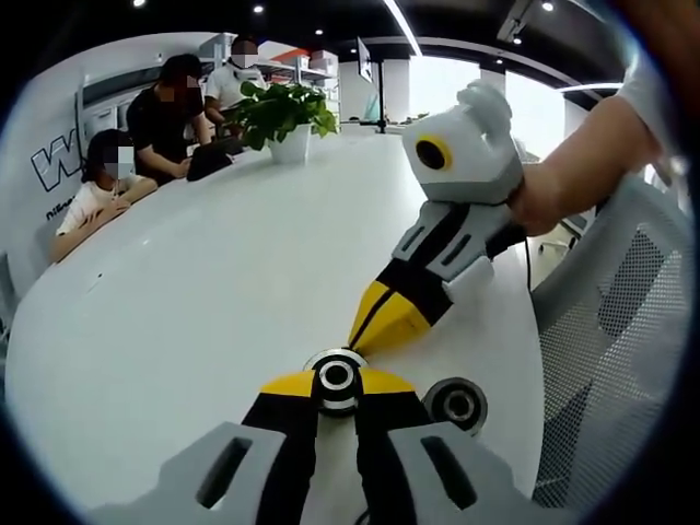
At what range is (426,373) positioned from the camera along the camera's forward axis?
0.464 feet

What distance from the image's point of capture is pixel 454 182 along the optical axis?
133 mm

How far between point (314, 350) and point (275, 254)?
141 millimetres

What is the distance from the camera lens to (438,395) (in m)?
0.11

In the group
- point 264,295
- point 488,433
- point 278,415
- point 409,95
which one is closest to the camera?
point 278,415

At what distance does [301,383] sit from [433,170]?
0.489 feet

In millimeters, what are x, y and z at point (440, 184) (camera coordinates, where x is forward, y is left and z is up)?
(146, -65, 58)

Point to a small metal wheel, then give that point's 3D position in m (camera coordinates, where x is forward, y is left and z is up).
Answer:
(336, 373), at (0.127, 0.007, -0.063)

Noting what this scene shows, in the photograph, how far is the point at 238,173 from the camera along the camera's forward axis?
25.39 inches

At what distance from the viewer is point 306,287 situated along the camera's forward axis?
0.22m

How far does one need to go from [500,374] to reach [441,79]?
5740 mm

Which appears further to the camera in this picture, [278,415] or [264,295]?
[264,295]

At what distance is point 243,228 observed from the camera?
1.059ft

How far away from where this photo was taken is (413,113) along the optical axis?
4.18m

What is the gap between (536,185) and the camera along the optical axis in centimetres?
12.5

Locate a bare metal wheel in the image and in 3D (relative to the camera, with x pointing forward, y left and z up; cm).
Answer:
[456, 404], at (10.4, -6.2, -7.7)

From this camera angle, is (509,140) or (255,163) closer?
(509,140)

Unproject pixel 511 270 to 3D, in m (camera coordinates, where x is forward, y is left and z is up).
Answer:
(0.227, -0.195, -0.004)

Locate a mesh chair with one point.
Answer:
(613,362)

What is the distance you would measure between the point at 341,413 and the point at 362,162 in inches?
26.29
